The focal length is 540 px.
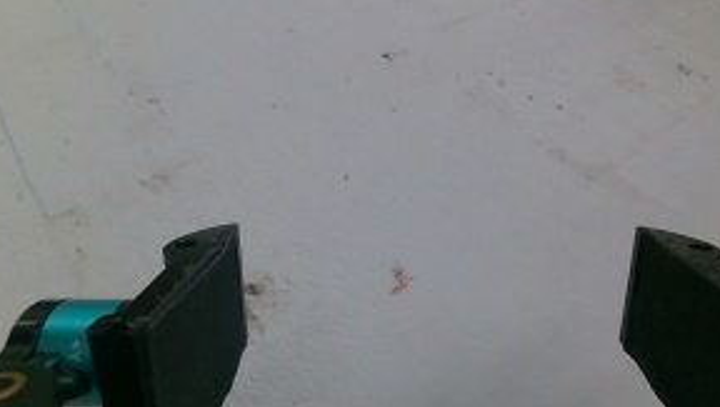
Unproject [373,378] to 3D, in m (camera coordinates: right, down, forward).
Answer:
(0.004, 0.053, 0.161)

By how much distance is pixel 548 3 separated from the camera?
0.312 m

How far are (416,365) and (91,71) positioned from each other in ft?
0.735

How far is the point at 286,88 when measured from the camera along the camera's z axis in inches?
10.40

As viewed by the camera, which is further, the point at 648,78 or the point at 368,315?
the point at 648,78

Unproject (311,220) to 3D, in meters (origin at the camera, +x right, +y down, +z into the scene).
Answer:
(-0.018, 0.007, 0.206)

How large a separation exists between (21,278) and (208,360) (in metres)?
0.142

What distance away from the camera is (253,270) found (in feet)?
0.625

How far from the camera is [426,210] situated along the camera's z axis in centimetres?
20.7

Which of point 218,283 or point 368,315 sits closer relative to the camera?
point 218,283

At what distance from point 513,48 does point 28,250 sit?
0.776 ft

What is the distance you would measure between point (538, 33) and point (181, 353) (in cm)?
27.0

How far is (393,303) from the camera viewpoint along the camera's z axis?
0.179 meters

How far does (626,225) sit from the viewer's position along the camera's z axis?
198mm

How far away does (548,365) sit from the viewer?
0.161 m

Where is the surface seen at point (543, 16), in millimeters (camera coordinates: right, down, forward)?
(103, -104, 304)

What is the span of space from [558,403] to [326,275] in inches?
3.34

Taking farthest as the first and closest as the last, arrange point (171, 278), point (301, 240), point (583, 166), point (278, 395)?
point (583, 166), point (301, 240), point (278, 395), point (171, 278)

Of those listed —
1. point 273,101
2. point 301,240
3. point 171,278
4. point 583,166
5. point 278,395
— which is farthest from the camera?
point 273,101

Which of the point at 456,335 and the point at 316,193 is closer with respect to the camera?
the point at 456,335

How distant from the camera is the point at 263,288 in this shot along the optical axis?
18.5 centimetres

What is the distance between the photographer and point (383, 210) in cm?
20.8

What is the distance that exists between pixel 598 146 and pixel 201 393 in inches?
7.87
